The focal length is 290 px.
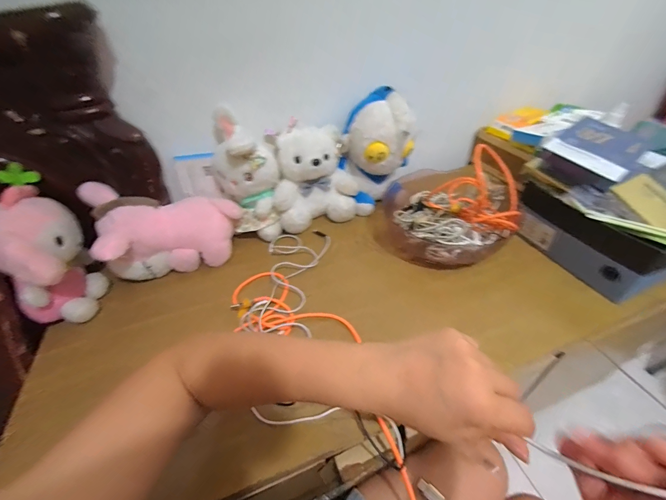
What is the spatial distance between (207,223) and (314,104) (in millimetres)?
538

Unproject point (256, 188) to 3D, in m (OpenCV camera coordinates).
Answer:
(-0.149, -0.120, 0.572)

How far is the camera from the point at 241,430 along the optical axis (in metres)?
0.378

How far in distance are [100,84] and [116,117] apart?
0.153ft

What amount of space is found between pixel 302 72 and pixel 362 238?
52.0 centimetres

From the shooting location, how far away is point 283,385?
257 mm

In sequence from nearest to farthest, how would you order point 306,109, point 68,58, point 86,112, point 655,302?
point 68,58 → point 86,112 → point 655,302 → point 306,109

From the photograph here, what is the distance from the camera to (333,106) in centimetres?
93.5

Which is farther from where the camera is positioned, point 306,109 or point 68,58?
point 306,109

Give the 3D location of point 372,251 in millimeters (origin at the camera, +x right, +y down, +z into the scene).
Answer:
(80, 2, 603)

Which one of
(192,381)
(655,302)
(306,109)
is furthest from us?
(306,109)

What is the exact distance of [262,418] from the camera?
0.374 metres

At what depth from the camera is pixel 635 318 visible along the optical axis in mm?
495

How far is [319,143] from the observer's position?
58.0cm

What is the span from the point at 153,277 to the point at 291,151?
1.184 feet

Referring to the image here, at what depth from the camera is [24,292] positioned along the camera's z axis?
426mm

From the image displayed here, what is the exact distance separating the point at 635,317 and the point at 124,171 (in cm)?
90.1

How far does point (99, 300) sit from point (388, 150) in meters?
0.609

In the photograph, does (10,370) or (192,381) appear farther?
(10,370)

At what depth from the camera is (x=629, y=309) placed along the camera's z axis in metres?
0.485

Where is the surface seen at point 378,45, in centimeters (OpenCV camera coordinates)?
(13.8, -62.4, 90.2)

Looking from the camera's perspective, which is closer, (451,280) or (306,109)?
(451,280)

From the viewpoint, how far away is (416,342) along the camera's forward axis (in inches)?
9.48
